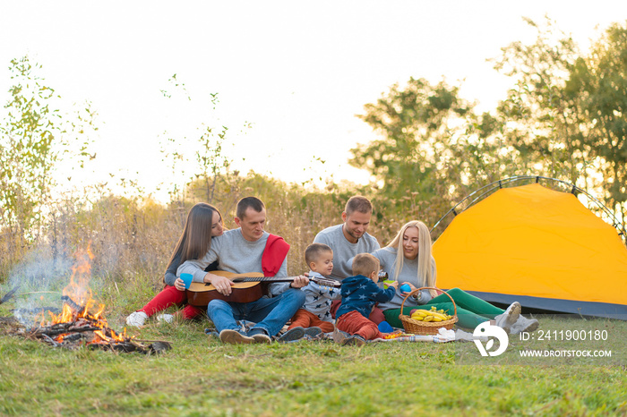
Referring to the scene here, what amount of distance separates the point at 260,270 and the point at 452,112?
17.6 metres

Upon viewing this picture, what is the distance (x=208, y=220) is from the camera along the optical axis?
5.19 m

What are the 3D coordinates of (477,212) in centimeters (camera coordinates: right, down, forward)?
(201, 5, 702)

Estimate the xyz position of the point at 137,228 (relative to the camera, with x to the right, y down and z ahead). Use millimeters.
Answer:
(-2432, 278, 7918)

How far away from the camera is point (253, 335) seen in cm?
427

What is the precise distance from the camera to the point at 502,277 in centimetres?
641

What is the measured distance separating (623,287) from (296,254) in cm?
373

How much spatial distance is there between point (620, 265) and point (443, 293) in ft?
8.22

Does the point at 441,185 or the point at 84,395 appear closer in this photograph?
the point at 84,395

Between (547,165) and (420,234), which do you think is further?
(547,165)

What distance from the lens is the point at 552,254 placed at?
20.9 ft

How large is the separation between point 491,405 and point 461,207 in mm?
8404

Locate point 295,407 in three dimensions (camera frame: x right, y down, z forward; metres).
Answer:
(-0.08, 0.84, 2.42)

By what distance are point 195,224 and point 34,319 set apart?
1.52 m

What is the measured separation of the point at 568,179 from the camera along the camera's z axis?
9.98 meters

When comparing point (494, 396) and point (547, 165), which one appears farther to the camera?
point (547, 165)

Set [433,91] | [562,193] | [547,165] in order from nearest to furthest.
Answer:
[562,193] < [547,165] < [433,91]

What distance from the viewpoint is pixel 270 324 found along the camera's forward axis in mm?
4547

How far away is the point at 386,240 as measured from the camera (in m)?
9.15

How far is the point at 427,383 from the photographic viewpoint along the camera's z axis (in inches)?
113

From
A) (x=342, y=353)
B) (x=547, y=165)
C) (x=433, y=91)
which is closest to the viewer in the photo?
(x=342, y=353)

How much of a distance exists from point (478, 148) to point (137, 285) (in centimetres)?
669

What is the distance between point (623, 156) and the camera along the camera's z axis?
14.1 metres
